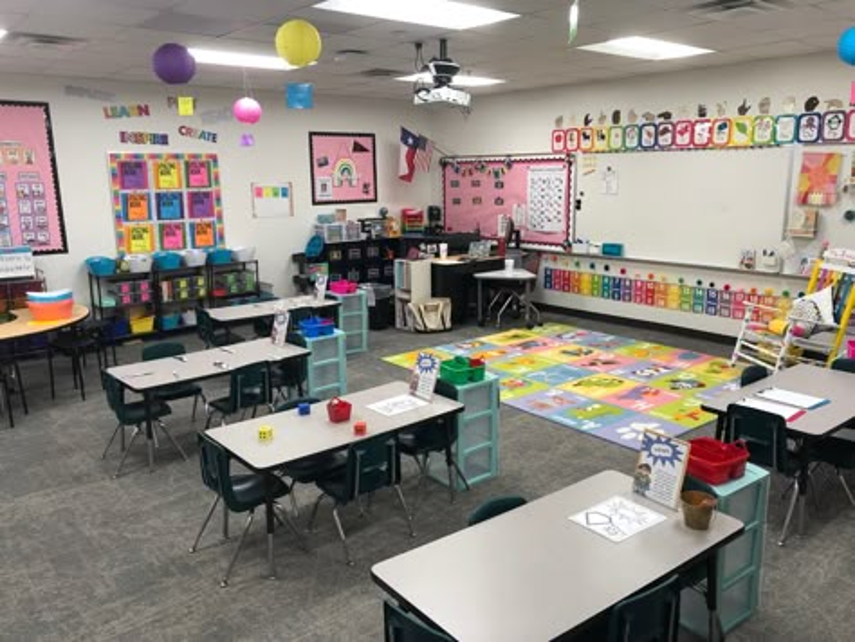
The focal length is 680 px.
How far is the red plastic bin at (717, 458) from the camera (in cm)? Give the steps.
Edge pixels: (687, 460), (748, 460)
Physical size ≈ 27.7 cm
Size in the image = 748 − 687 = 61 px
Distance = focal length × physical size ÷ size in the image = 680 × 27.7 ÷ 61 = 308.8 cm
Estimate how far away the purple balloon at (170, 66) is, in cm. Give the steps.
Edge pixels: (151, 64), (196, 64)
Physical size ≈ 31.8 cm
Size in the image = 196 − 151 = 45 px
Distance = focal length × physical size ÷ size in the image = 680 × 31.8 ÷ 45 = 480.5 cm
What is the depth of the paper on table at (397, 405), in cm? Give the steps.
Edge pixels: (367, 407), (427, 402)
Physical size ≈ 39.3 cm
Size in the image = √((427 − 367)² + (407 − 402)²) = 60 px
Distance = focal length × physical size ÷ size in the image = 680 × 39.3 ÷ 60 = 445.4 cm
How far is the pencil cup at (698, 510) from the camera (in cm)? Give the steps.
Edge pixels: (697, 490), (697, 530)
Physical size ≈ 16.1 cm
Size in the image = 530 − 490 = 40 px
Distance = focal length × physical size ÷ size in the image = 680 × 16.1 ÷ 40 = 273.7 cm
